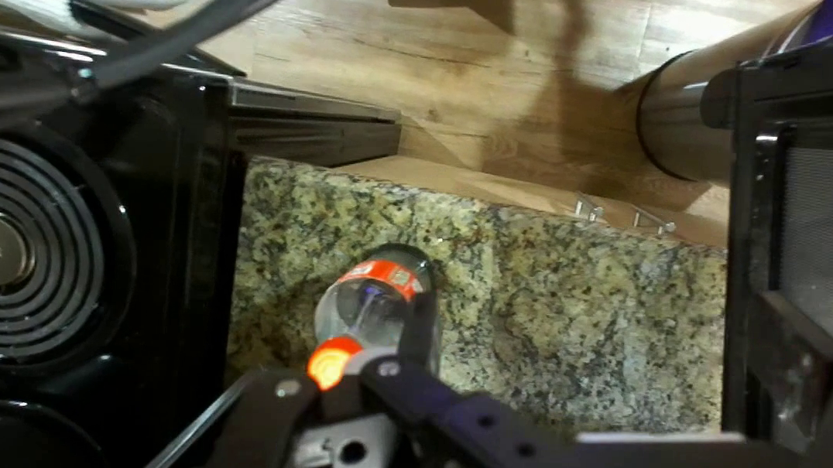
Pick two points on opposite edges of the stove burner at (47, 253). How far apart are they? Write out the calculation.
True span: about 16.9 cm
Opposite edges: (47, 161), (47, 350)
Span in the image = 350 - 161 = 189 px
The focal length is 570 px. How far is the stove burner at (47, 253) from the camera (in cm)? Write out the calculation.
Depth = focal length * true span / span in the image = 570 * 16.9 / 189 = 51.0 cm
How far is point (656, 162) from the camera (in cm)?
133.1
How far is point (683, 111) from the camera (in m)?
1.01
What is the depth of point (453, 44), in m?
1.30
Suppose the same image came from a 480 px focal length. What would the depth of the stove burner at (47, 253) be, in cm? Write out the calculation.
Depth = focal length * true span / span in the image = 480 * 16.9 / 189 = 42.9 cm
